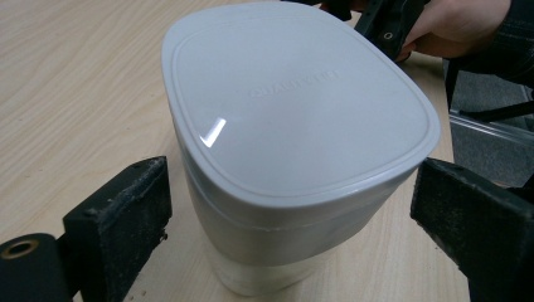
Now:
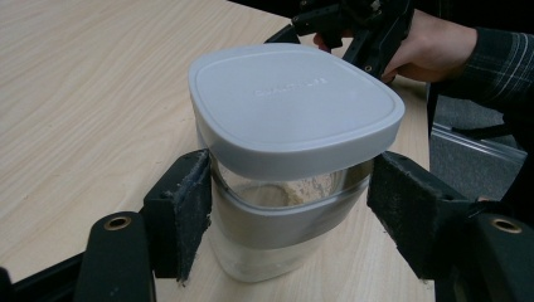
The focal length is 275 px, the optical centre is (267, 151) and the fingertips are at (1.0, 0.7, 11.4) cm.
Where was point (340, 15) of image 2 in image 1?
out of view
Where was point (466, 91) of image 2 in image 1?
[494, 64]
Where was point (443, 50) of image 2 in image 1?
[473, 15]
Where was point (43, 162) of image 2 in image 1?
[11, 162]
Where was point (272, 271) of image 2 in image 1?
[278, 282]
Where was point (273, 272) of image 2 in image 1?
[280, 284]
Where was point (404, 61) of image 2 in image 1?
[426, 30]
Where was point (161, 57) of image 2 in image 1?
[148, 39]
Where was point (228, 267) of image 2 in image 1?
[226, 279]
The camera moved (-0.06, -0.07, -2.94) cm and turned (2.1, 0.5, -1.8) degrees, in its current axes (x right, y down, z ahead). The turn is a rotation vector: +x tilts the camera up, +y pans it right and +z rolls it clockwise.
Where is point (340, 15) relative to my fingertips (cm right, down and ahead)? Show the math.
Same point in image 1: out of view, so can't triangulate
Depth by eye ≈ 25.6 cm
Right of the camera ≈ 6.9 cm
Down from the camera ≈ -12.8 cm
From the fingertips = (right, down, depth) − fingertips = (6.9, -12.8, 25.6) − (1.0, 0.7, 11.4) = (5.9, -13.5, 14.2) cm
Is that point where the fingertips would close? no
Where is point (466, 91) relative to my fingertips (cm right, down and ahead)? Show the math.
Same point in image 1: (494, 64)
Lens distortion: small
Corrected for the turn = (494, 64) rotated by (-2.1, -0.5, 1.8) degrees = (490, 83)
Parallax in x = 490 − 466 = 24 px
Pixels from centre = 490 − 267 = 223 px
Depth = (focal length × move right − pixels from centre × move ahead) ÷ parallax = (275 × (-0.06) − 223 × (-2.94)) ÷ 24 = (-16.5 − (-655.62)) ÷ 24 = 639.12 ÷ 24 = 26.6 cm
Right of the camera ≈ 19.5 cm
Down from the camera ≈ -5.9 cm
From the fingertips = (right, down, depth) − fingertips = (19.5, -5.9, 26.6) − (1.0, 0.7, 11.4) = (18.5, -6.6, 15.2) cm
Is that point where the fingertips would close? no
